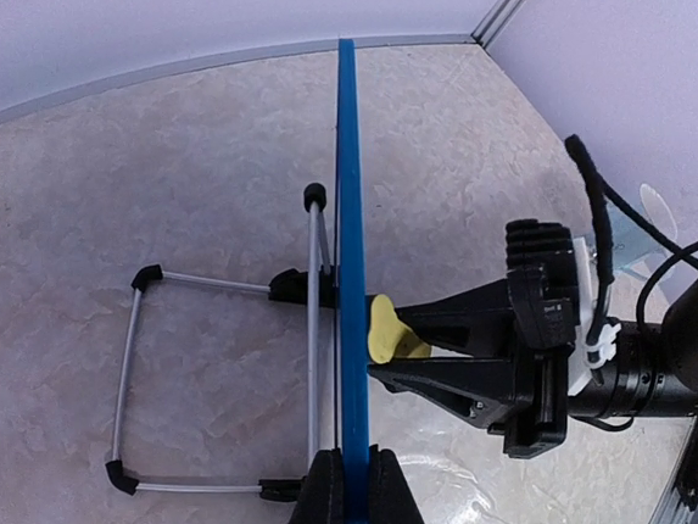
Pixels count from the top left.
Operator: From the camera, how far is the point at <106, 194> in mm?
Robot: 302
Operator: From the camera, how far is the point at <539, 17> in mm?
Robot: 629
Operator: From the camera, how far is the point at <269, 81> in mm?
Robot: 424
